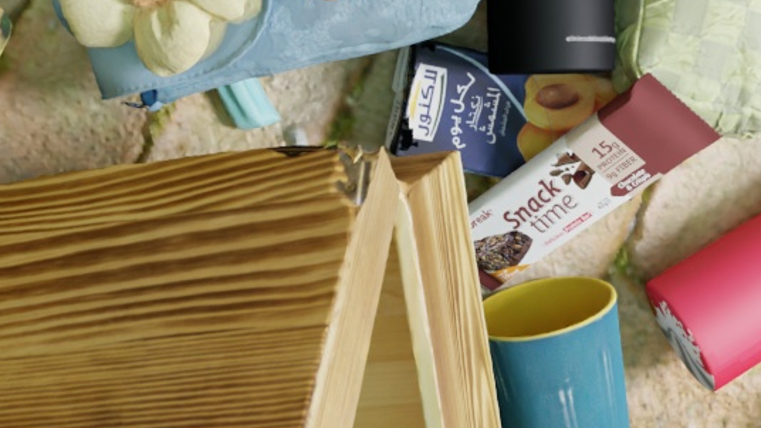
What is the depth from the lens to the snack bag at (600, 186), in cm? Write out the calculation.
Edges: (474, 255), (690, 109)
Actual span parallel to the image plane ≈ 13.0 cm
Apparent span = √((690 − 474)² + (255 − 109)²) = 261 px
Focal length ≈ 1300 px
Depth = focal length × actual span / apparent span = 1300 × 13.0 / 261 = 64.8 cm
